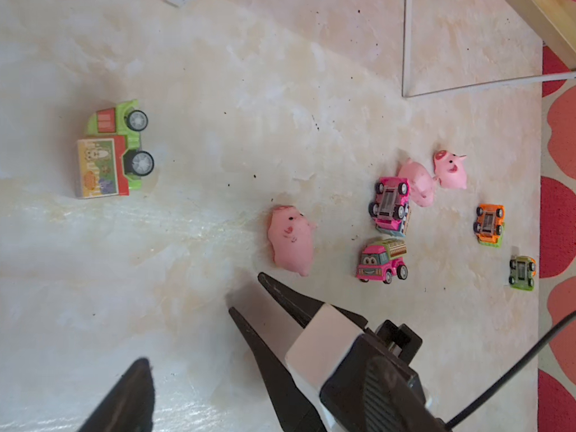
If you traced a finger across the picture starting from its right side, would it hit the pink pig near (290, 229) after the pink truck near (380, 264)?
Yes
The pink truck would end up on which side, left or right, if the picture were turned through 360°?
Right
